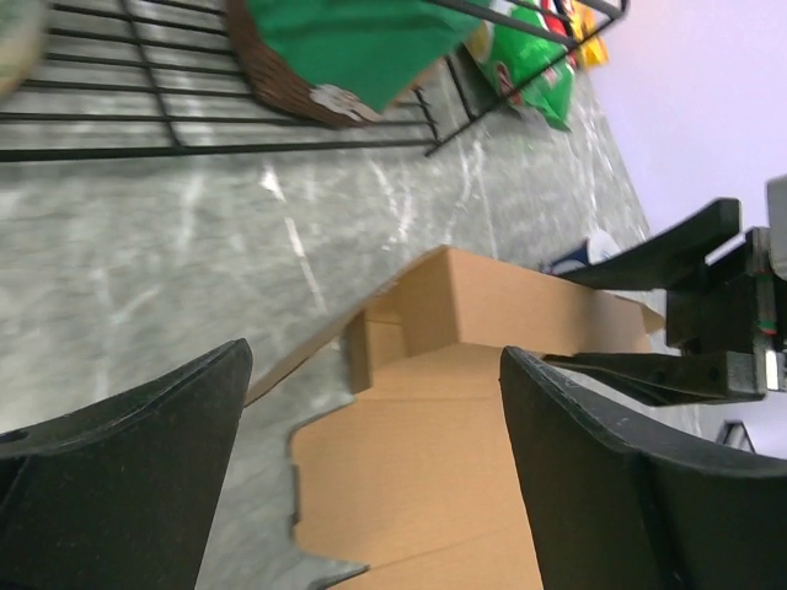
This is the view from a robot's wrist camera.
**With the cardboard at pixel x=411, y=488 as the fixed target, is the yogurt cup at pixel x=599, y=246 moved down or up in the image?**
down

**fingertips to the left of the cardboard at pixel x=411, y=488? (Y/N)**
Y

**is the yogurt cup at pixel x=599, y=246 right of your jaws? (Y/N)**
Y

